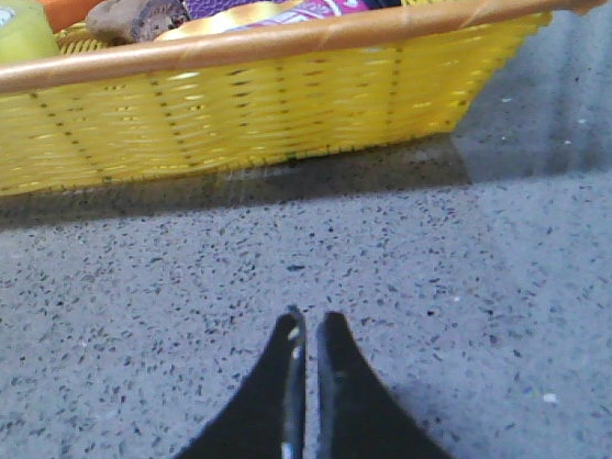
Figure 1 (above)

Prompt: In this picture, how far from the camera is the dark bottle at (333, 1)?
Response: 228 mm

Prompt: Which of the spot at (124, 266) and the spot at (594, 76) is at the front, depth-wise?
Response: The spot at (124, 266)

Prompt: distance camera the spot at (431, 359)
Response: 158 mm

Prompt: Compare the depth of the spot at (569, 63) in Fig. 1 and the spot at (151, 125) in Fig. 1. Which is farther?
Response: The spot at (569, 63) in Fig. 1

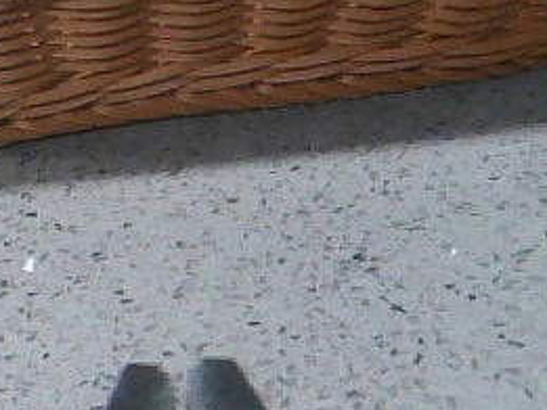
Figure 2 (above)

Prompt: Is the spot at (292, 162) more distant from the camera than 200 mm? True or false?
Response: True

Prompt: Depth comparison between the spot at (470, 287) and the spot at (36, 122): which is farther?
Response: The spot at (36, 122)

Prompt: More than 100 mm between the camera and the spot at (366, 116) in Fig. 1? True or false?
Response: True

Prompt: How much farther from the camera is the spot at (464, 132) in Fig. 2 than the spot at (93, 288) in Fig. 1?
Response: 49 mm

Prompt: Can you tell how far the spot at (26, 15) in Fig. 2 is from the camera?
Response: 214 mm

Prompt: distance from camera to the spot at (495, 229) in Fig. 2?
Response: 218 mm

